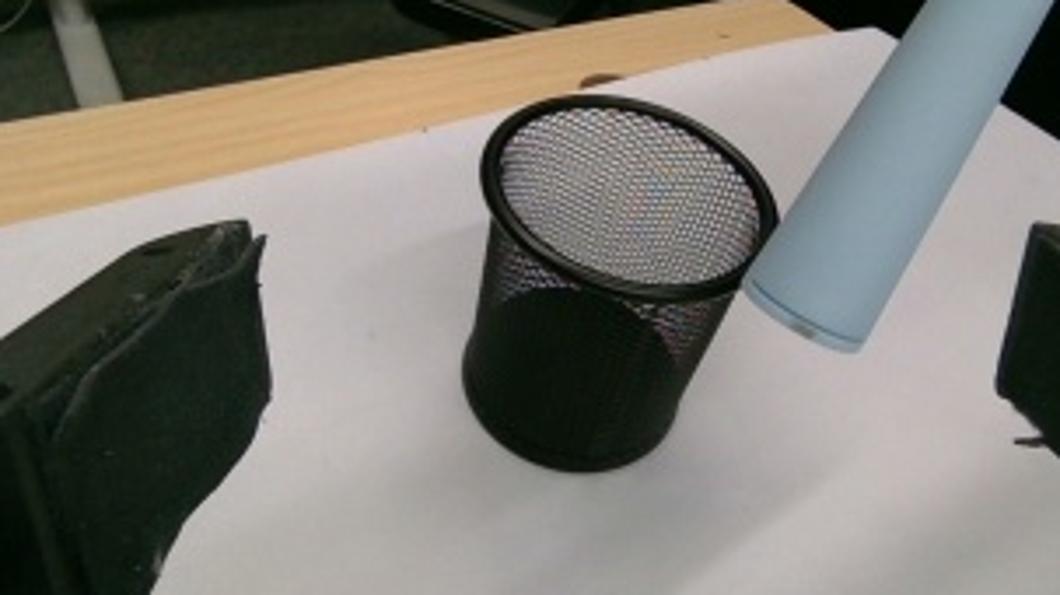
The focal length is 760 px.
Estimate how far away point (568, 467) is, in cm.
26.1
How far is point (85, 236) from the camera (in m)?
0.297
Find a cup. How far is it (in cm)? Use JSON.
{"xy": [627, 201], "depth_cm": 27.1}
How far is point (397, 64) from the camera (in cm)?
46.4
